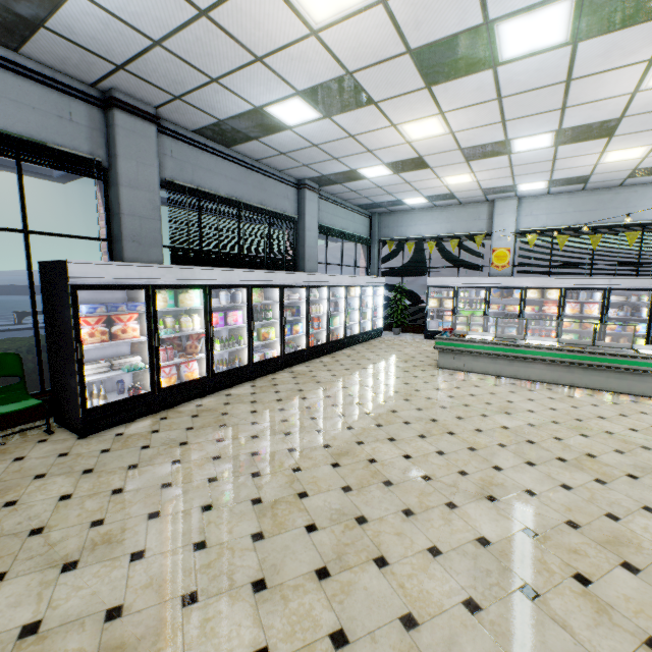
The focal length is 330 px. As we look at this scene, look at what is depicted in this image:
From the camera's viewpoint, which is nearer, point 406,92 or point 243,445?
point 243,445

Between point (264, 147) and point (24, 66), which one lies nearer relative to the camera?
point (24, 66)

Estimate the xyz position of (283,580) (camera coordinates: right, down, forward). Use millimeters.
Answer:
(-294, 1765, 2264)

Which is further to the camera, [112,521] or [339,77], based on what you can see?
[339,77]

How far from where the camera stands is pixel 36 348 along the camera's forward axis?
189 inches

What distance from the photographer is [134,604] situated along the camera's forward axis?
81.9 inches

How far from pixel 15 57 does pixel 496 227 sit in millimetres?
12277

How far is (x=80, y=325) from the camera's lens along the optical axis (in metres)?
4.30

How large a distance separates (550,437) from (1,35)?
28.4 feet

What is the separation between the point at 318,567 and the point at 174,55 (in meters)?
5.99

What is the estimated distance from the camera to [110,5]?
3.54m

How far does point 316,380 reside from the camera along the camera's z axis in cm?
691

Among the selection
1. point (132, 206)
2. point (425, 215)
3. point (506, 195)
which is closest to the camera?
point (132, 206)

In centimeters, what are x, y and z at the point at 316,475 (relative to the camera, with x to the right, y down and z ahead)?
(-10, 160, 350)

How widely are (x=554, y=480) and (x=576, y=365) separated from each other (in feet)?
13.4

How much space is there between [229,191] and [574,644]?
823 cm

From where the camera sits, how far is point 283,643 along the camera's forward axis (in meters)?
1.87

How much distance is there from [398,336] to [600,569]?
10517mm

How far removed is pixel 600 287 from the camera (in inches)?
369

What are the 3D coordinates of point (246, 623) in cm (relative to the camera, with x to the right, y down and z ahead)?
(-48, 180, 197)

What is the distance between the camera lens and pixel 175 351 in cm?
565

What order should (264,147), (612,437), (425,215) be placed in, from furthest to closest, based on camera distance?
(425,215) → (264,147) → (612,437)

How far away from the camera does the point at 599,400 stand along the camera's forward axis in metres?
5.86
